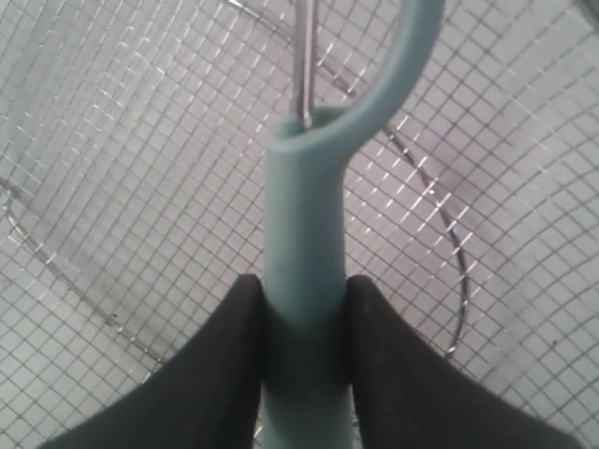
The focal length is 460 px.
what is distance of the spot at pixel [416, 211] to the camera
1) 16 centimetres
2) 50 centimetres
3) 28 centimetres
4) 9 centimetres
1
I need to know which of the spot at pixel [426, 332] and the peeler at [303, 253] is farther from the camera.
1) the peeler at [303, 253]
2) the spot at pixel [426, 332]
2
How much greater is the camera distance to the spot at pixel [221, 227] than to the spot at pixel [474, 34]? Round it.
3 centimetres
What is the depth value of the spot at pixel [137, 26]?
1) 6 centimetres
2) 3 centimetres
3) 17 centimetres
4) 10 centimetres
3
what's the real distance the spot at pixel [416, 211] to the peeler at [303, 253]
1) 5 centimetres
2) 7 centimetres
2
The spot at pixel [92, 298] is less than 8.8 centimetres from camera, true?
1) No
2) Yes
1
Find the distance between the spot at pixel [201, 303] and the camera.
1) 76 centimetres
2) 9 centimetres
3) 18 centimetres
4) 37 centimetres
3
